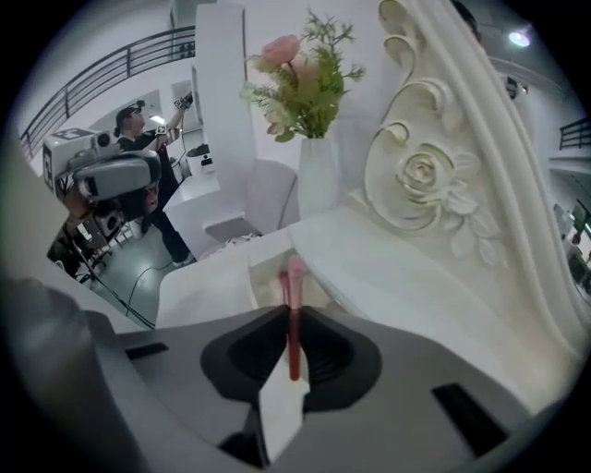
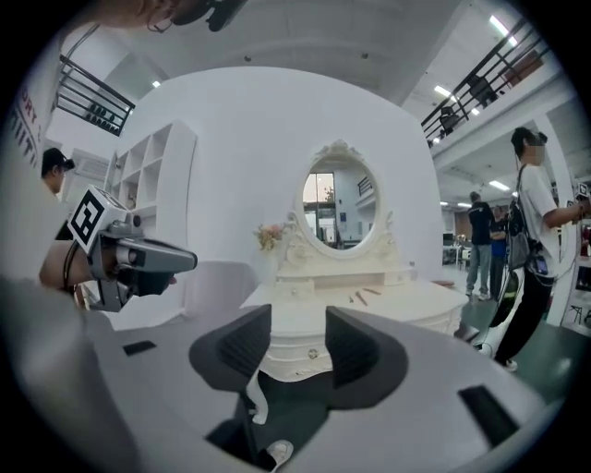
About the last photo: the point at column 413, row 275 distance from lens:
65.6cm
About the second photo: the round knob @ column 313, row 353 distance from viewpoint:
35.3cm
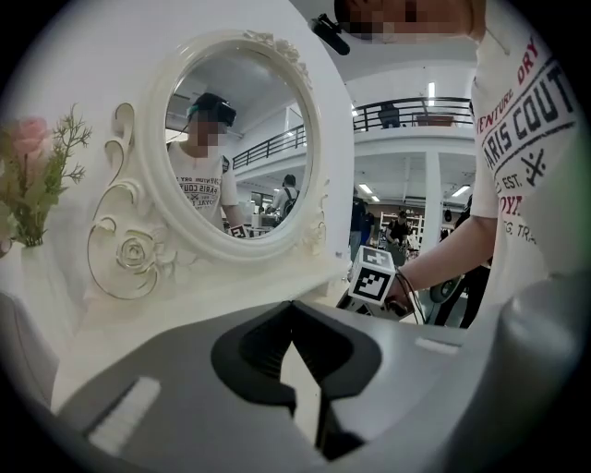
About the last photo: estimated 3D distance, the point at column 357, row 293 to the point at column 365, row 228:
280.5cm
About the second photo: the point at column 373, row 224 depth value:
79.5cm
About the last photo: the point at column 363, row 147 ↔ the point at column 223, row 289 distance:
330.4cm
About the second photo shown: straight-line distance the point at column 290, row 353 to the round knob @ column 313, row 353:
7.2cm
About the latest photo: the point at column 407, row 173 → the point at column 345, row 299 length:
406.0cm
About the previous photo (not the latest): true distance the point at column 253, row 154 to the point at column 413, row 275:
125.6cm
